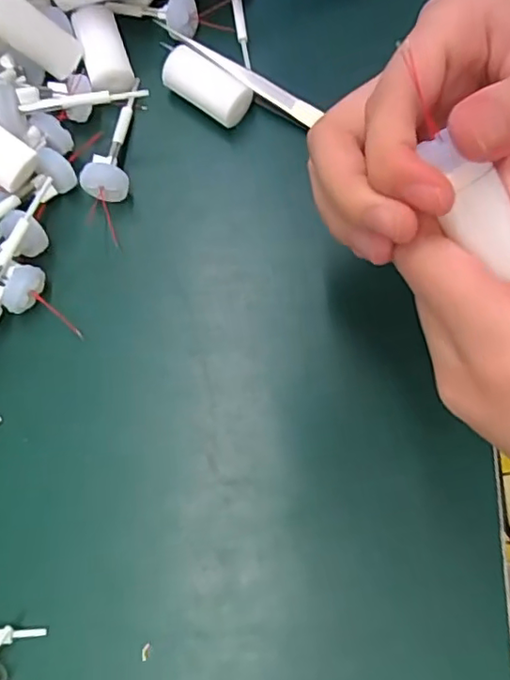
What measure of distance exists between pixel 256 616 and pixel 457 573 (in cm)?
7.9

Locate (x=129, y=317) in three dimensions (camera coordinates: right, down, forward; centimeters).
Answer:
(-5.5, -1.0, 25.7)

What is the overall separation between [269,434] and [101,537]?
0.255 ft

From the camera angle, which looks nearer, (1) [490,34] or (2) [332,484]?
(1) [490,34]

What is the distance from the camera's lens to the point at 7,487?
0.798 feet

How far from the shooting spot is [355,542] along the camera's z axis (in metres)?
0.233

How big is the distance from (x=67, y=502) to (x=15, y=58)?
0.659 ft

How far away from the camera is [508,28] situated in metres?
0.169

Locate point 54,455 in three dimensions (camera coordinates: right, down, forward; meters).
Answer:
(-0.083, 0.048, 0.246)

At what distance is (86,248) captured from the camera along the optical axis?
0.868 feet

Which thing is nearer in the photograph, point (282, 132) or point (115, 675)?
point (115, 675)

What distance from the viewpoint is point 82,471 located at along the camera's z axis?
24.4 centimetres

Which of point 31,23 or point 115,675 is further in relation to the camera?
point 31,23

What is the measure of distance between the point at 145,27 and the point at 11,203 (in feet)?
0.390

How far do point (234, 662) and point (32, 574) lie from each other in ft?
0.279

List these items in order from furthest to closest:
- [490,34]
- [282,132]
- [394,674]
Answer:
[282,132] > [394,674] > [490,34]

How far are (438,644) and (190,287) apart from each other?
174 millimetres

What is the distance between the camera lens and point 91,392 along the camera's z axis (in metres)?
0.251

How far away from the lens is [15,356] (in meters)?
0.252

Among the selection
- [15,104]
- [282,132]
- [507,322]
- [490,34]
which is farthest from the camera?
[282,132]

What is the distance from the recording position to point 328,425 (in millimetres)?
243

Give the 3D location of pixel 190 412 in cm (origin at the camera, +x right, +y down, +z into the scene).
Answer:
(-2.7, 3.1, 24.9)

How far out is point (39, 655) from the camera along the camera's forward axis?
228 mm
